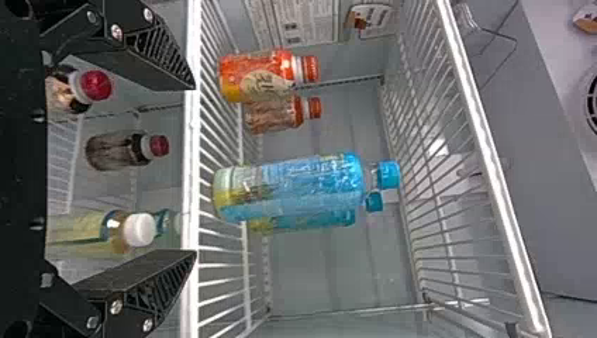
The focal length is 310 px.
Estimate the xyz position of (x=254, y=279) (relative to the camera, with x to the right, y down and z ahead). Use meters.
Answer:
(-0.087, 0.198, 0.538)

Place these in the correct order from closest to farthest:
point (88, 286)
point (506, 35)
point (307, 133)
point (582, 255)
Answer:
point (88, 286)
point (582, 255)
point (506, 35)
point (307, 133)

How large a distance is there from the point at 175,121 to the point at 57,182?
0.887 feet

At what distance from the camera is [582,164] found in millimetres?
421

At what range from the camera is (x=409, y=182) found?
0.57 meters

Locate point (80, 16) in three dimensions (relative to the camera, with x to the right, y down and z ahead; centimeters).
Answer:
(-7.3, -5.0, 9.9)

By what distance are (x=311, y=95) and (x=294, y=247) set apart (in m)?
0.34

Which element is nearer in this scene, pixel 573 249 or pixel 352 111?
pixel 573 249

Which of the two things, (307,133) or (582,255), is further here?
(307,133)

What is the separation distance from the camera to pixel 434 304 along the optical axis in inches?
20.41

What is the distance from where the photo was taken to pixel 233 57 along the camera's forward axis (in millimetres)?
399

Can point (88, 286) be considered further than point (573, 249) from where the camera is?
No

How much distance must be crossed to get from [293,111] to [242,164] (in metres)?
0.12

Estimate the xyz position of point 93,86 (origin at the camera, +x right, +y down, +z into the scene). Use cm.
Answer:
(-27.0, -10.4, 39.0)

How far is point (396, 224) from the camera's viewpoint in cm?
60.9

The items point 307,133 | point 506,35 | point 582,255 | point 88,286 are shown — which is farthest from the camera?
point 307,133

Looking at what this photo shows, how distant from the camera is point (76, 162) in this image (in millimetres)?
513

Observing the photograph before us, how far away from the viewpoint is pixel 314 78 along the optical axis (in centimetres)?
41.2

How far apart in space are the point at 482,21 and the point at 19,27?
63.9cm

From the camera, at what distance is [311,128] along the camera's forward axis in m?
0.68

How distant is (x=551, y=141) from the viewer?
46.7 centimetres

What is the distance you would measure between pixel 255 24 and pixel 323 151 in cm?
28.5

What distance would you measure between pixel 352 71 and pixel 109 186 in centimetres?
54.6
